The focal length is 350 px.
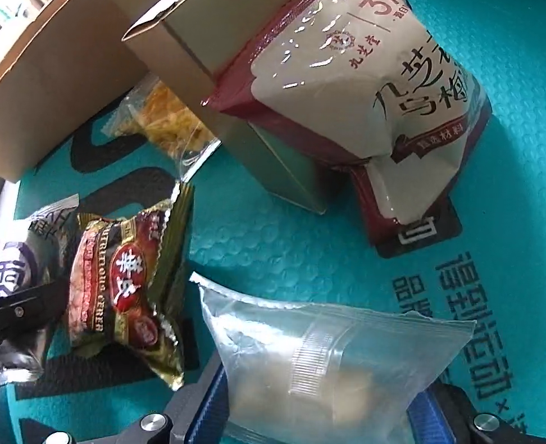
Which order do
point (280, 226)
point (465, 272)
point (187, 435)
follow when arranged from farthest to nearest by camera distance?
1. point (280, 226)
2. point (465, 272)
3. point (187, 435)

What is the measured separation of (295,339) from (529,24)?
0.780 ft

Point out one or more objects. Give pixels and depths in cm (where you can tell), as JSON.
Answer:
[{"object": "clear packet", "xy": [322, 363]}, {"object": "cereal packet", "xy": [120, 285], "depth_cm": 12.4}, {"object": "gold carton", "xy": [215, 66], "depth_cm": 8.6}]

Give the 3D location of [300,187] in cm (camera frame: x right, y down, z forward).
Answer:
(1.0, -1.3, 12.9)

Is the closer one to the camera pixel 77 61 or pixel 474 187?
pixel 474 187

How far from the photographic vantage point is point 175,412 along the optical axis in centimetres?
7.5

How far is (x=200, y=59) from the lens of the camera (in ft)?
0.269

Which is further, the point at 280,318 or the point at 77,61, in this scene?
the point at 77,61

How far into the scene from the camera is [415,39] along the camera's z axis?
8.2 centimetres

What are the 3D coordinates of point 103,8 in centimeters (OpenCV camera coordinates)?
(-10.7, -13.1, 16.3)

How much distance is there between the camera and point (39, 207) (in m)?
0.238

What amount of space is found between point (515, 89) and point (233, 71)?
15.1 cm

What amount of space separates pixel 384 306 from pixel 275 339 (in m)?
0.054

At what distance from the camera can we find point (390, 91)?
82 millimetres

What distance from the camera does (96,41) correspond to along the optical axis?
7.14 inches

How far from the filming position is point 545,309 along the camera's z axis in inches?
3.93

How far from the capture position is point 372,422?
0.079m

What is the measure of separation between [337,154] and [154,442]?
9.3 centimetres
